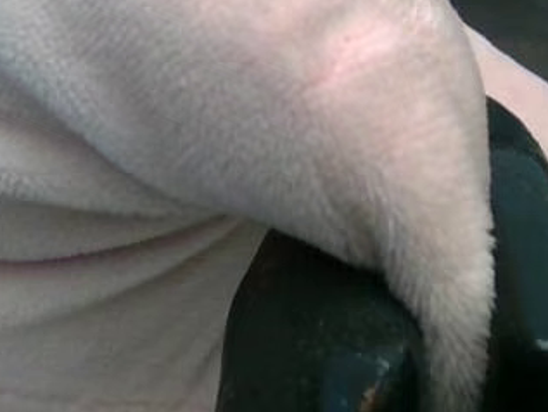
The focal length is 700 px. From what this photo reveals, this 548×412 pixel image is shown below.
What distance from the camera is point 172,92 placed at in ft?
0.200

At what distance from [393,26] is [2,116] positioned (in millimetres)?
41

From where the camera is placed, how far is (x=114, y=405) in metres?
0.105

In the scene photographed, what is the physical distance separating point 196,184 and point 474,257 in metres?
0.026

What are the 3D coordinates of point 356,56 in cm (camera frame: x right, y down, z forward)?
(0.7, -1.3, 5.9)

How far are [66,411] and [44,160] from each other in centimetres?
4.7

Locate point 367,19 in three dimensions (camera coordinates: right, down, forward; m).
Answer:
(0.008, -0.017, 0.060)

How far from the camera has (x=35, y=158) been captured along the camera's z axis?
73 millimetres

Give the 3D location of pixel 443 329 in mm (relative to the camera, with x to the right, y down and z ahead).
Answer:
(14, 10, 57)

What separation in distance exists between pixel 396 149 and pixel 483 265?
0.012 metres

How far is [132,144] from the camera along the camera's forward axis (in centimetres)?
6.5

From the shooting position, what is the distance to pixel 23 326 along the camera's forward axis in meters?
0.095

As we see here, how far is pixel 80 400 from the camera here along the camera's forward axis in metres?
0.104

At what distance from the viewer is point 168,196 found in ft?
0.236

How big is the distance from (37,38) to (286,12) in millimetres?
24

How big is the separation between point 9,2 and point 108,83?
1.3 cm

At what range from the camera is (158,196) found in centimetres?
7.4

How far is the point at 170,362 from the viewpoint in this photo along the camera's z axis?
10.2cm
